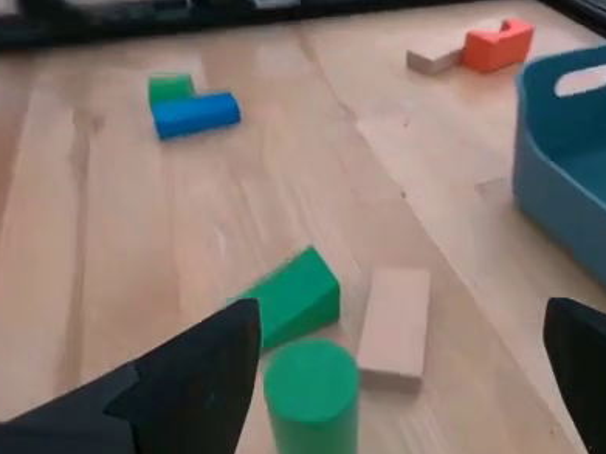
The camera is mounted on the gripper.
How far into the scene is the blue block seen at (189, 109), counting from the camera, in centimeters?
36 cm
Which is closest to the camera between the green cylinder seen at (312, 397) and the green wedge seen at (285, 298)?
The green cylinder
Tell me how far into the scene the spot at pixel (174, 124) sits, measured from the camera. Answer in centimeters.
36 cm
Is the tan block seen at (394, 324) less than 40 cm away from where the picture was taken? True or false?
True
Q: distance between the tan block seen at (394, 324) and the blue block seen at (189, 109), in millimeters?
227 mm
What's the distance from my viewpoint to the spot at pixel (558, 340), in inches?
4 in
